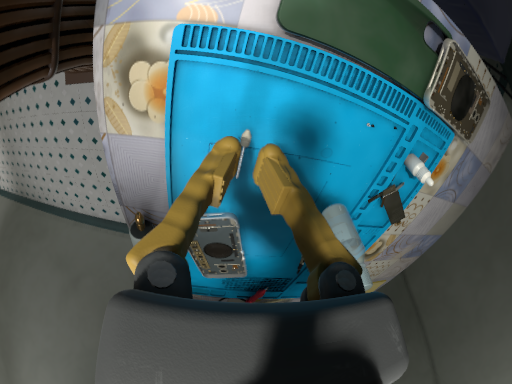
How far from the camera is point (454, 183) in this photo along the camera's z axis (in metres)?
0.22

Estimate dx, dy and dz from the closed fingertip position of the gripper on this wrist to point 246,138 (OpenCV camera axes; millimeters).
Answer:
(-2, -19, 20)

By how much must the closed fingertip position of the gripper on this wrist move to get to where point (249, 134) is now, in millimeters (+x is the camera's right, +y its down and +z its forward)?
(1, -23, 20)

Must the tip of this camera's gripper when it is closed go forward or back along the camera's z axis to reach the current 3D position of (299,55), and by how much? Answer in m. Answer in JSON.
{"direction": "back", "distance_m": 0.019}

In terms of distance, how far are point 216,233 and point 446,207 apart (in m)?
0.42

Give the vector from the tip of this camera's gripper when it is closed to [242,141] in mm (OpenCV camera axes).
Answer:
(-5, -18, 23)

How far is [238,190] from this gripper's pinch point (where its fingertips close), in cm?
7.0

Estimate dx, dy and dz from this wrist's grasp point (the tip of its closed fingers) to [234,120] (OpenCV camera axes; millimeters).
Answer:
(-11, -34, 17)

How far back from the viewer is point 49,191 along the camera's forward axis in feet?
3.39

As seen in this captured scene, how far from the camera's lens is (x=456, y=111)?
0.13 meters

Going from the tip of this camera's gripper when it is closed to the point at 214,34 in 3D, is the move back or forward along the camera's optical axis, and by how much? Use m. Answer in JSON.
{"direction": "back", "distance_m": 0.029}

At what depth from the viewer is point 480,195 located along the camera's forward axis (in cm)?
85.7

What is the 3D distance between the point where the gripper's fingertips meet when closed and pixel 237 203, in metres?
0.09

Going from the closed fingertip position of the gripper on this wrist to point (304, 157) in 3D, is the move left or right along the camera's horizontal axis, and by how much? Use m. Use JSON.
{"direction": "right", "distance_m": 0.050}

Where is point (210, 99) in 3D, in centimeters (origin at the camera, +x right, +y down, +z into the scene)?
(-3.4, -7.0, 13.8)

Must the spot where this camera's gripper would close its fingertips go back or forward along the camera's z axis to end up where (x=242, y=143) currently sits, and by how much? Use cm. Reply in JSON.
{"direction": "forward", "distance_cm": 2.4}

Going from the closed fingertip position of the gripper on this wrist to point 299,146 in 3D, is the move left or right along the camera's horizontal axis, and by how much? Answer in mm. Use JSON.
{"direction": "right", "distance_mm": 44}

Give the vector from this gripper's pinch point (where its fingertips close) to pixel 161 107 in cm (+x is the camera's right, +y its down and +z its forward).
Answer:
(-7.1, -4.6, 0.6)
